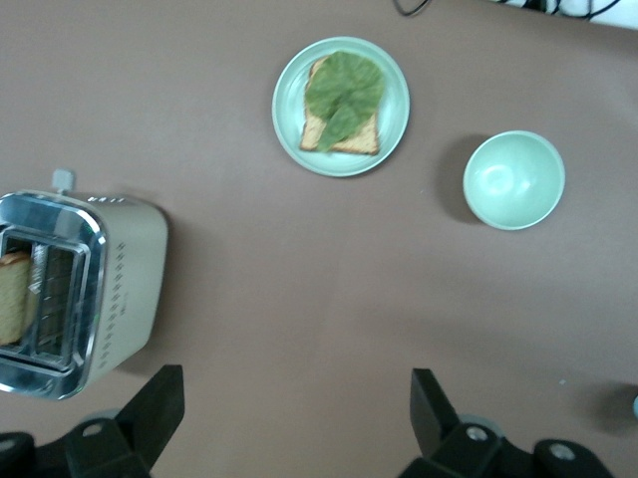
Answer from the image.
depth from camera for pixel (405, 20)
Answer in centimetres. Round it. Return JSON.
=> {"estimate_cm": 57}
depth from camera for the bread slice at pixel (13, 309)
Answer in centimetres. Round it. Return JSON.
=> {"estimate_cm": 45}
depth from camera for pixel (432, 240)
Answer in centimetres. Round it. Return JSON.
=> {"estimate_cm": 60}
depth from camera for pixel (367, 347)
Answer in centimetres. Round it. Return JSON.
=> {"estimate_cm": 62}
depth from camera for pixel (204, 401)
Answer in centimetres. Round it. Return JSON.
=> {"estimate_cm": 65}
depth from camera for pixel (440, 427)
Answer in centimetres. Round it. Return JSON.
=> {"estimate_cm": 11}
